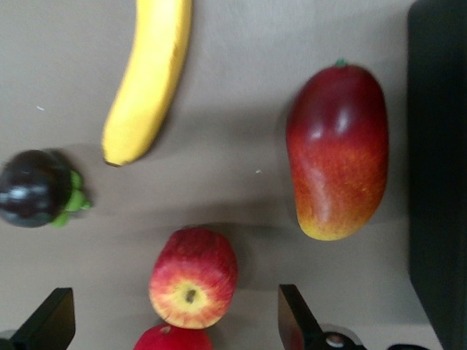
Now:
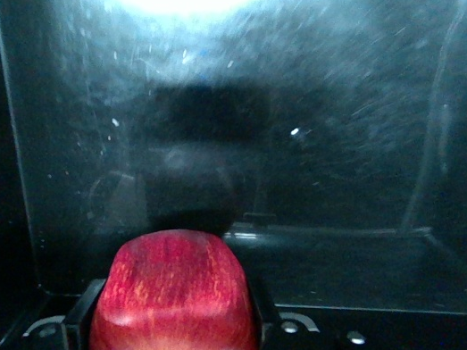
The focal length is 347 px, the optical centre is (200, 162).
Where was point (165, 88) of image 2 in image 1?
out of view
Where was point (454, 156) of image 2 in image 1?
out of view
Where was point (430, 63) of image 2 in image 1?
out of view
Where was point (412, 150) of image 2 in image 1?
out of view
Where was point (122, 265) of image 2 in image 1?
moved
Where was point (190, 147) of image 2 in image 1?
out of view
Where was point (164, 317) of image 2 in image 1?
moved
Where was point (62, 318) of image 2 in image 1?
on the gripper
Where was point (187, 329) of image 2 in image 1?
moved
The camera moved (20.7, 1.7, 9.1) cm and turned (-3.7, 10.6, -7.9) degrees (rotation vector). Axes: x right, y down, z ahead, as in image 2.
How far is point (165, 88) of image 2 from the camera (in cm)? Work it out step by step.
Match in image 1: out of view, so can't triangulate
Depth by eye ≈ 17.3 cm
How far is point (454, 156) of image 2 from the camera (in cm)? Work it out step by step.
Match in image 1: out of view, so can't triangulate
Depth by eye ≈ 17.7 cm
